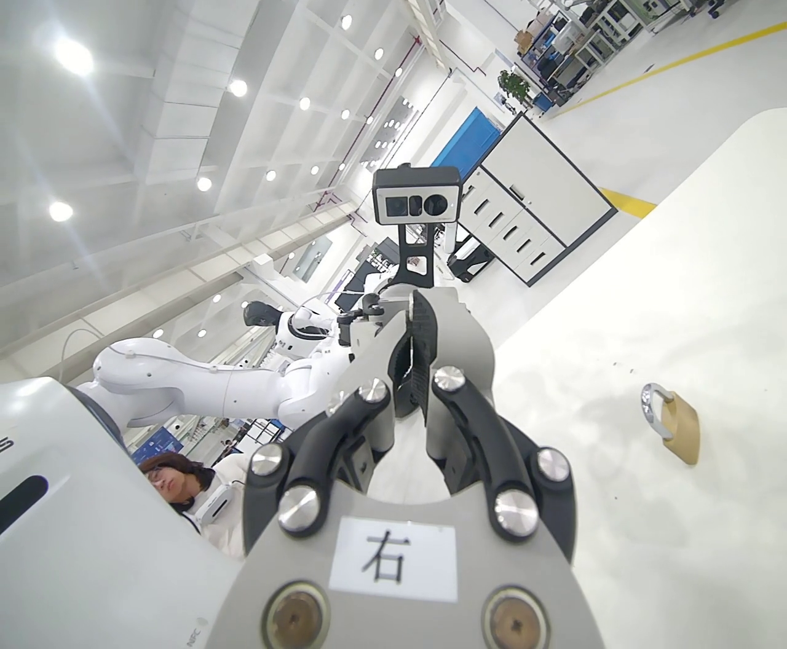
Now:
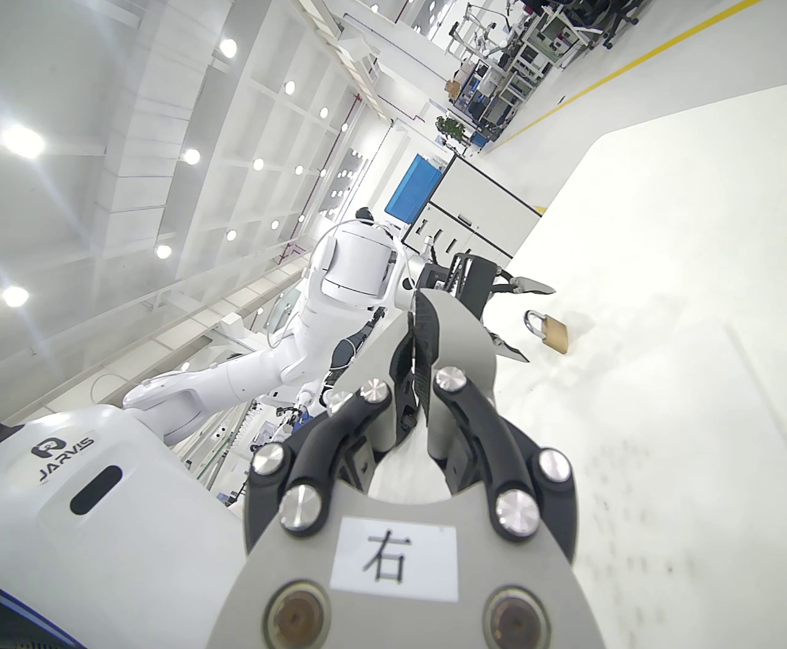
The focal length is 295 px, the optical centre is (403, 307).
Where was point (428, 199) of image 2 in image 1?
[479, 162]
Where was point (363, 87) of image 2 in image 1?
[425, 29]
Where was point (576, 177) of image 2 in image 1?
[718, 160]
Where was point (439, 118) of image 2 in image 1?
[503, 72]
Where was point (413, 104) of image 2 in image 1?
[476, 53]
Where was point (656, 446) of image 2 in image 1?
out of view
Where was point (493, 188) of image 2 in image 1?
[558, 159]
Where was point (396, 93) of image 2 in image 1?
[459, 39]
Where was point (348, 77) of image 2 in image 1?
[410, 16]
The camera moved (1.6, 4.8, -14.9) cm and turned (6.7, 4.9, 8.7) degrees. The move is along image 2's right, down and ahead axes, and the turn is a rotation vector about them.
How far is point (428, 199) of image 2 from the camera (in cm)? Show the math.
Match in image 1: (479, 162)
Lens distortion: small
Without the rotation = (479, 162) rotated by (-6.7, -4.9, -8.7) degrees = (431, 197)
Parallax in x = 431 - 428 = 3 px, too small to triangulate
Depth ≈ 229.9 cm
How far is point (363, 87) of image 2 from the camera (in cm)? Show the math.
Match in image 1: (425, 29)
Lens distortion: too large to triangulate
Depth ≈ 585.5 cm
